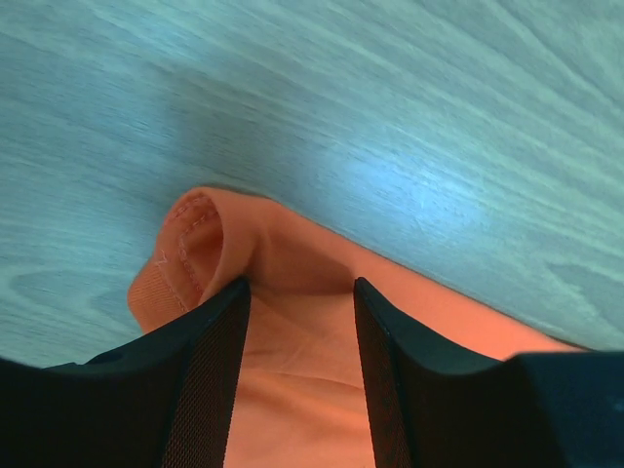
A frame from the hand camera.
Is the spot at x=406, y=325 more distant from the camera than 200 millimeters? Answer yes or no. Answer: no
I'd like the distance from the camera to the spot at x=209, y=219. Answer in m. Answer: about 0.14 meters
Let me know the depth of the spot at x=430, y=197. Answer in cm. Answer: about 16 centimeters
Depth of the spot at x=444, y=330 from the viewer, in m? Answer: about 0.18 meters
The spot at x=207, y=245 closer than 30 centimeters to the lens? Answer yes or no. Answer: yes
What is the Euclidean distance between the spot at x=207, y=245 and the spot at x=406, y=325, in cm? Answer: about 8 centimeters
